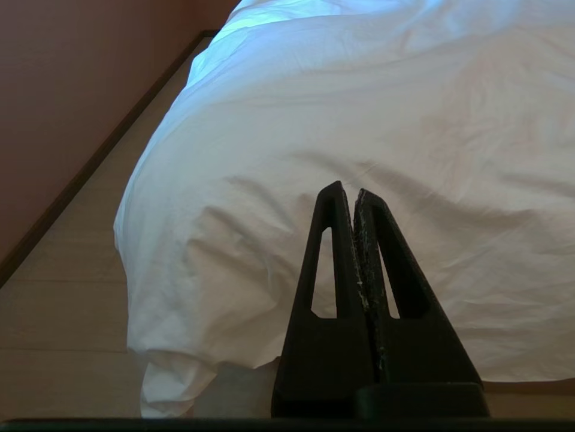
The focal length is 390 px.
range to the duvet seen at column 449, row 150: 36.5 centimeters
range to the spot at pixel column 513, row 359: 39.6 centimeters
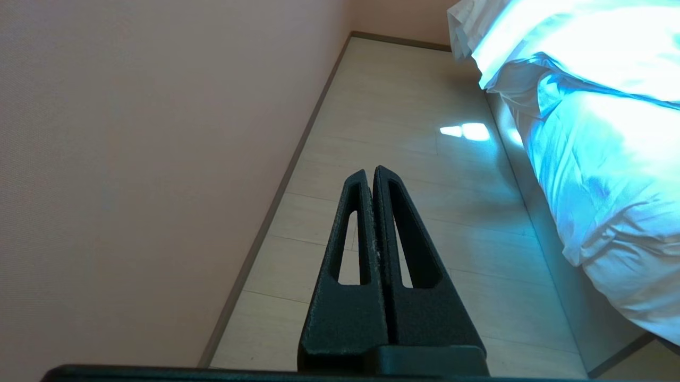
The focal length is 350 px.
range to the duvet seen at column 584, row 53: 71.1 centimeters
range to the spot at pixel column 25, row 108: 28.2 centimeters
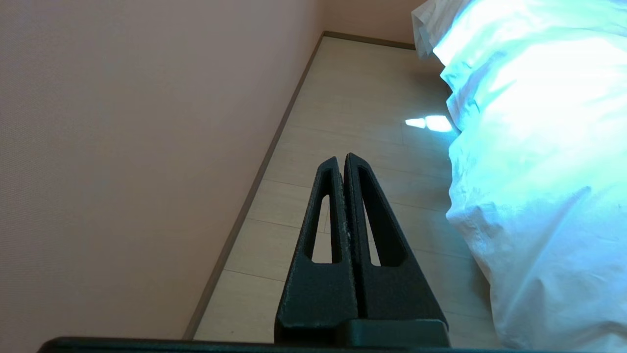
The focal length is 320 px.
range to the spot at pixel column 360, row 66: 214.5 centimeters
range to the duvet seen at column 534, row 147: 60.2 centimeters
